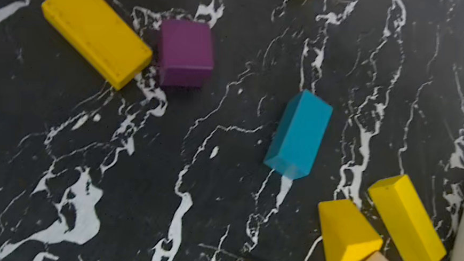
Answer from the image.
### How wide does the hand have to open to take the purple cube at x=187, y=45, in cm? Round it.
about 3 centimetres

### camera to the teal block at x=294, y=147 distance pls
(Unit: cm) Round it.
about 23 centimetres

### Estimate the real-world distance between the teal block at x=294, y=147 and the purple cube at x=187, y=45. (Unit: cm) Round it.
about 9 centimetres

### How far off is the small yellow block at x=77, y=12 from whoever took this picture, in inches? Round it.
about 8 inches

